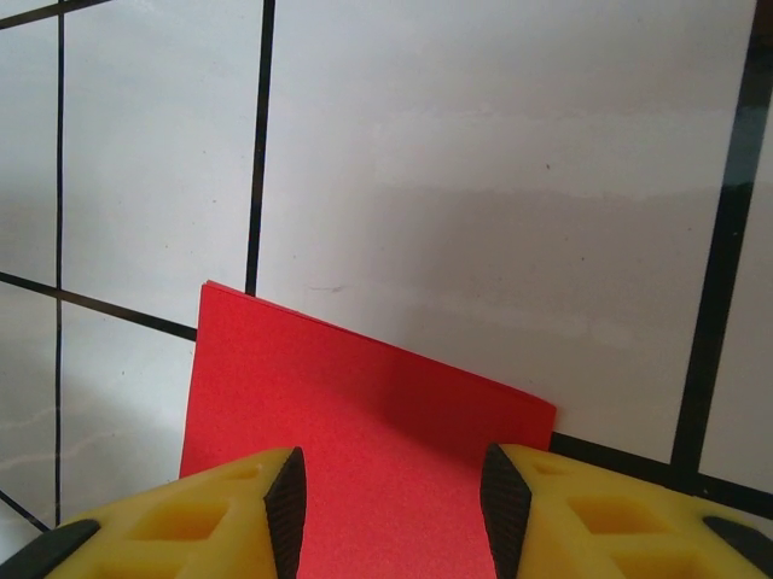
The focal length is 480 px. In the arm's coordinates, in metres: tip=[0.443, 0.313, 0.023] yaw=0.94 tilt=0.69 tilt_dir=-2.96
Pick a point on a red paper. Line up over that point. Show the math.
Red paper: at (393, 427)
Where the gripper would land: (420, 454)
Gap right in the image ≈ -0.007 m
Gap up in the image ≈ 0.005 m
Image right, in the arm's axes = (cos(yaw), sin(yaw)) = (cos(0.94), sin(0.94)) = (0.590, 0.808)
Image up, in the arm's axes = (-sin(yaw), cos(yaw)) = (-0.808, 0.590)
Move = gap right * image right + gap up * image up = -0.007 * (0.590, 0.808) + 0.005 * (-0.808, 0.590) = (-0.008, -0.003) m
Target = tip + move = (0.443, 0.313) + (-0.008, -0.003) = (0.435, 0.310) m
Distance to move = sqrt((-0.008)^2 + (-0.003)^2) = 0.009 m
Lined up already (within 0.02 m)? 0.009 < 0.02, so yes
